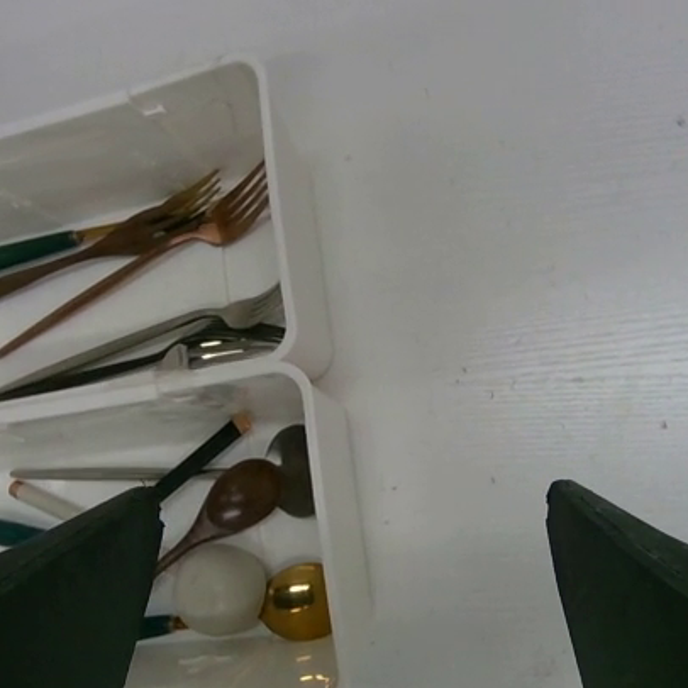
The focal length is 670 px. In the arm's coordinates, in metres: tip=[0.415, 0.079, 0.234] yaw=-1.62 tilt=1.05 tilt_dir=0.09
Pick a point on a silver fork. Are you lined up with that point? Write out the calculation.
Silver fork: at (249, 312)
Spot straight below the gripper: (466, 507)
Error right in the picture ≈ -0.112 m
Error up in the picture ≈ 0.108 m
Picture right, in the arm's axes = (cos(yaw), sin(yaw)) = (cos(-1.62), sin(-1.62)) = (-0.049, -0.999)
Picture up, in the arm's axes = (-sin(yaw), cos(yaw)) = (0.999, -0.049)
Move = error right × picture right + error up × picture up = -0.112 × (-0.049, -0.999) + 0.108 × (0.999, -0.049) = (0.113, 0.107) m
Target = tip + move = (0.415, 0.079) + (0.113, 0.107) = (0.528, 0.186) m
Length of the move = √(0.113² + 0.107²) = 0.156 m
Lined up (within 0.02 m)? 0.156 ≥ 0.02, so no
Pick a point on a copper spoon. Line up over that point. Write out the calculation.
Copper spoon: at (246, 492)
Spot straight below the gripper: (466, 507)
Error right in the picture ≈ -0.108 m
Error up in the picture ≈ 0.009 m
Picture right, in the arm's axes = (cos(yaw), sin(yaw)) = (cos(-1.62), sin(-1.62)) = (-0.049, -0.999)
Picture up, in the arm's axes = (-sin(yaw), cos(yaw)) = (0.999, -0.049)
Move = error right × picture right + error up × picture up = -0.108 × (-0.049, -0.999) + 0.009 × (0.999, -0.049) = (0.014, 0.107) m
Target = tip + move = (0.415, 0.079) + (0.014, 0.107) = (0.429, 0.186) m
Length of the move = √(0.014² + 0.107²) = 0.108 m
Lined up already (within 0.02 m)? 0.108 ≥ 0.02, so no
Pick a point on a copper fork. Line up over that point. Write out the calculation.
Copper fork: at (231, 219)
Spot straight below the gripper: (466, 507)
Error right in the picture ≈ -0.124 m
Error up in the picture ≈ 0.163 m
Picture right, in the arm's axes = (cos(yaw), sin(yaw)) = (cos(-1.62), sin(-1.62)) = (-0.049, -0.999)
Picture up, in the arm's axes = (-sin(yaw), cos(yaw)) = (0.999, -0.049)
Move = error right × picture right + error up × picture up = -0.124 × (-0.049, -0.999) + 0.163 × (0.999, -0.049) = (0.169, 0.116) m
Target = tip + move = (0.415, 0.079) + (0.169, 0.116) = (0.584, 0.195) m
Length of the move = √(0.169² + 0.116²) = 0.205 m
Lined up already (within 0.02 m)? 0.205 ≥ 0.02, so no
